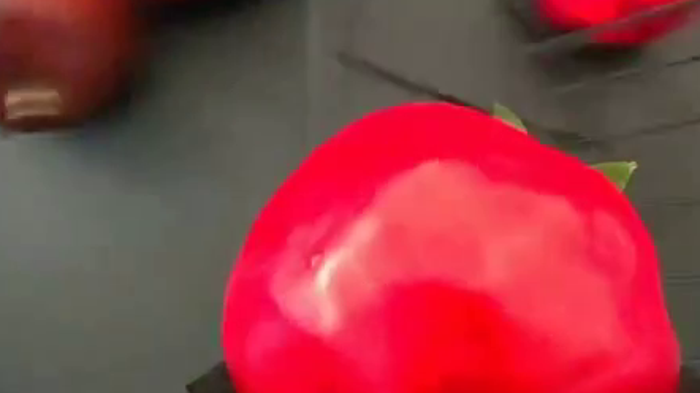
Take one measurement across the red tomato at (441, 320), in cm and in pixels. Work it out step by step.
True span ≈ 6.1 cm
Edge pixels: (224, 320), (669, 320)
Span in the image = 669 − 224 = 445 px
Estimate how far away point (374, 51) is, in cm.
20.9
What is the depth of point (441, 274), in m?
0.060
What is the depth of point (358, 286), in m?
0.061
